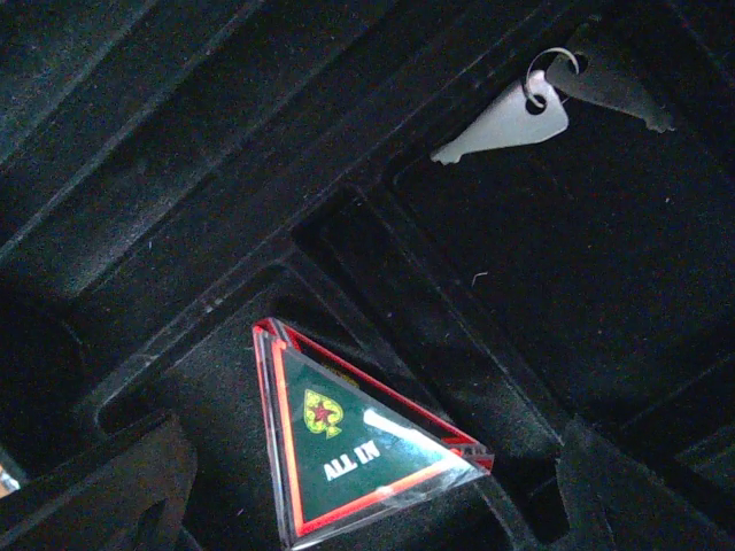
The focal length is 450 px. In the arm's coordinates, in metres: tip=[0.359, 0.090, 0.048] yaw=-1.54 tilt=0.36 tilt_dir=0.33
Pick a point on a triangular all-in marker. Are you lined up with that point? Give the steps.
Triangular all-in marker: at (358, 452)
Where the gripper would land: (385, 384)
Error right in the picture: about -0.007 m
Error up in the picture: about -0.018 m
Picture right, in the arm's axes = (cos(yaw), sin(yaw)) = (cos(-1.54), sin(-1.54)) = (0.031, -1.000)
Picture up, in the arm's axes = (-sin(yaw), cos(yaw)) = (1.000, 0.031)
Move = error right * picture right + error up * picture up = -0.007 * (0.031, -1.000) + (-0.018) * (1.000, 0.031) = (-0.018, 0.006) m
Target = tip + move = (0.359, 0.090) + (-0.018, 0.006) = (0.341, 0.096) m
Distance to move = sqrt((-0.018)^2 + 0.006^2) = 0.019 m
Lined up (within 0.02 m)? 0.019 < 0.02, so yes
